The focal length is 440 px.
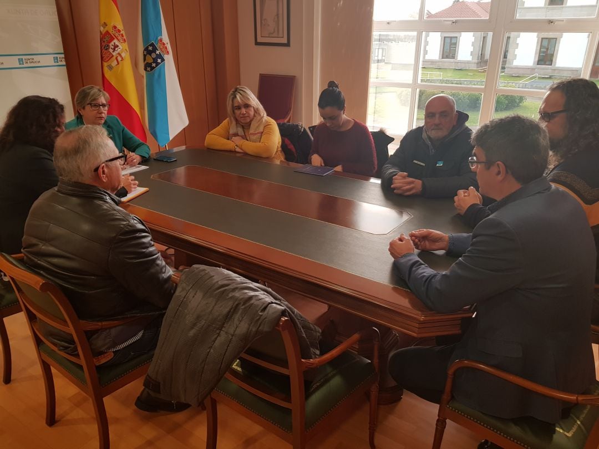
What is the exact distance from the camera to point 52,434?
1.79 meters

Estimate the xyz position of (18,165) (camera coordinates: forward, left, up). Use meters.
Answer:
(2.04, 1.31, 0.27)

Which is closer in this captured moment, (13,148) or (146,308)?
(146,308)

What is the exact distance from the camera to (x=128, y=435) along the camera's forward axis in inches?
70.7

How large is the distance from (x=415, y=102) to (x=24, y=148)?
365 centimetres

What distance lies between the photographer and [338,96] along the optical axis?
2.79 metres

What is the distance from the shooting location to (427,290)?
1.31 meters

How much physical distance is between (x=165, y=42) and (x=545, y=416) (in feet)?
13.3

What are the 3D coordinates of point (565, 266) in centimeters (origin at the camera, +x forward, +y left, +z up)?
(121, -73, -12)

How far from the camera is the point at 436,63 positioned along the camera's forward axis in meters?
4.34

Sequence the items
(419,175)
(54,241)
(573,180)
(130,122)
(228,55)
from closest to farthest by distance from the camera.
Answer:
(54,241), (573,180), (419,175), (130,122), (228,55)

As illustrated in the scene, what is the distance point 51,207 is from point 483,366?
1.45 metres

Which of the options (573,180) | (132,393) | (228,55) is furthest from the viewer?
(228,55)

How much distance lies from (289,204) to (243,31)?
3.68 meters

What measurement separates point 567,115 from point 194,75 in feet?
13.2

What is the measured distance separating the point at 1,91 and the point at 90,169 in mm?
2487

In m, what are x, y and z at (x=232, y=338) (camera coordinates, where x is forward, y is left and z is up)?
(1.13, 0.17, -0.29)

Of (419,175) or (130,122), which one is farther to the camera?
(130,122)

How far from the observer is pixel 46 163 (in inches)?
82.7

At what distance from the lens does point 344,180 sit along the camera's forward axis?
249 cm

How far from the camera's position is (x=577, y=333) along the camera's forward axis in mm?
1261

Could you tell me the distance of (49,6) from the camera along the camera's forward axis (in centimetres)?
345
